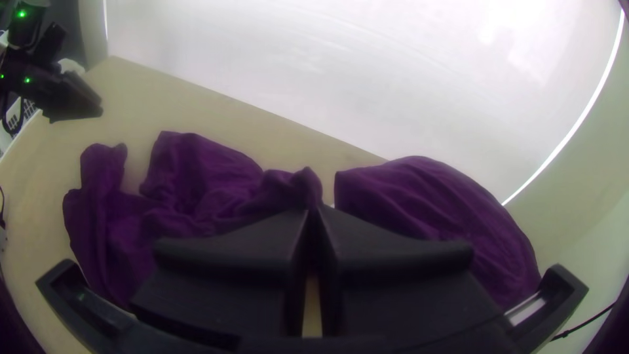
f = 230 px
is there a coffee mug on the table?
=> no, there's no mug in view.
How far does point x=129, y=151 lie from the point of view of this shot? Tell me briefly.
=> The camera sees point x=129, y=151 at a depth of 12.7 inches.
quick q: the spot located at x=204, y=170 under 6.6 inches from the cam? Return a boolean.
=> false
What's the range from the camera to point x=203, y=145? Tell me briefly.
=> Point x=203, y=145 has a depth from the camera of 12.9 inches.
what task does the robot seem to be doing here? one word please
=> folding
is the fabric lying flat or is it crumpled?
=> it's crumpled and bunched up.
